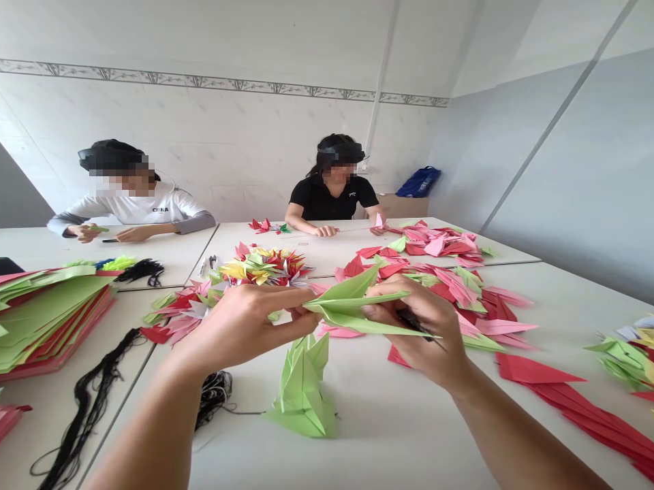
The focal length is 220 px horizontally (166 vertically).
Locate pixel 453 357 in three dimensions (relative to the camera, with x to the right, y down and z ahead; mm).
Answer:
(102, 120, 182)

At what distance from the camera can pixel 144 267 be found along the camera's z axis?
1.988ft

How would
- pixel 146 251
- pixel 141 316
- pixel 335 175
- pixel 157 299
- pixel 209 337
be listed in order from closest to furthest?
pixel 209 337 → pixel 141 316 → pixel 157 299 → pixel 146 251 → pixel 335 175

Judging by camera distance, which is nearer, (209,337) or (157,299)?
(209,337)

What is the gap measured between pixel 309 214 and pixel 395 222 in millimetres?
480

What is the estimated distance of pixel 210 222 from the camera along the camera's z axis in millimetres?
1013

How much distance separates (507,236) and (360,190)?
121.4 centimetres

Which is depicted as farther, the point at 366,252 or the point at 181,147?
the point at 181,147

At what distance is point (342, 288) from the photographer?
20.4 cm

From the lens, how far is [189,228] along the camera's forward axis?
3.029 ft

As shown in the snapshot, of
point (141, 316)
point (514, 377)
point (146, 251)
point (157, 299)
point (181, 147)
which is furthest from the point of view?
point (181, 147)

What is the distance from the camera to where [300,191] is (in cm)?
117.9

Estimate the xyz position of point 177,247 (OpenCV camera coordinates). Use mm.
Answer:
(-578, 14, 787)

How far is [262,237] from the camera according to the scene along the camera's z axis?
92.5 centimetres

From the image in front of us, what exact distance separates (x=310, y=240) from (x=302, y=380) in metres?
0.661

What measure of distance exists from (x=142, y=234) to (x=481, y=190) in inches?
85.84

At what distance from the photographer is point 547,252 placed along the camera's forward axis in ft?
5.133

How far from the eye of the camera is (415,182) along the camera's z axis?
2.180m

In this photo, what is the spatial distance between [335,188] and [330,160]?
0.868 feet

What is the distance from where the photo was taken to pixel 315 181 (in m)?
1.175

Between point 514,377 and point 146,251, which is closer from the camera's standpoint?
point 514,377

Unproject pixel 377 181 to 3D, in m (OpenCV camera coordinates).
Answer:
(0.498, -0.852, 2.221)

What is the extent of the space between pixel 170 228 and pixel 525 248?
221.0 centimetres
